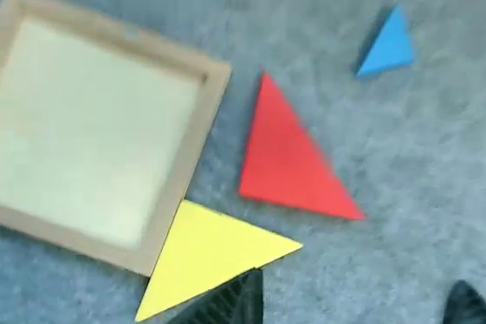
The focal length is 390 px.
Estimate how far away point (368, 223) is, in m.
0.22
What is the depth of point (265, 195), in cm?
20.7
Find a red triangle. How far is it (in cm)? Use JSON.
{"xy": [289, 167], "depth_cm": 21.0}
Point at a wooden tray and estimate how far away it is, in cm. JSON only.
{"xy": [186, 171], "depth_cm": 20.4}
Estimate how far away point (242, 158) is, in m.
0.21
